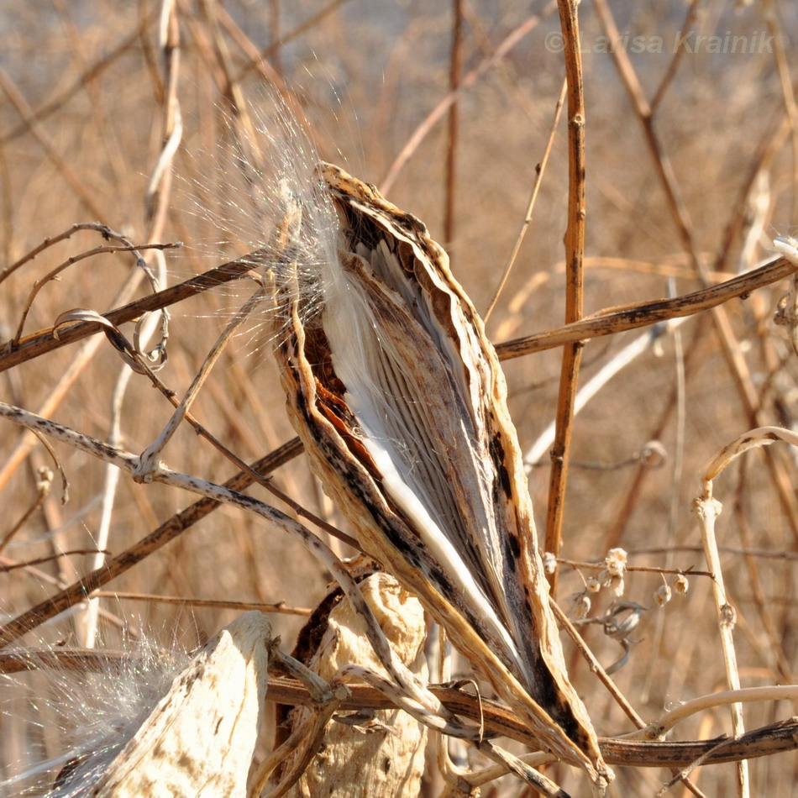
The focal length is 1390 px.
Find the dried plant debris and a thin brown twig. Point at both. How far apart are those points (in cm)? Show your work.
Dried plant debris: at (425, 449), depth ≈ 19.1 cm
Thin brown twig: at (530, 204), depth ≈ 22.8 cm
Gap across the image ≈ 4.3 cm
Depth gap = 22.8 − 19.1 = 3.7 cm
Straight-line distance = √(gap across the image² + depth gap²) = √(4.3² + 3.7²) = 5.7 cm
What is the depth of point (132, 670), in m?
0.200
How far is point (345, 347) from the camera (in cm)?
19.7
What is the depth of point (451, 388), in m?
0.190
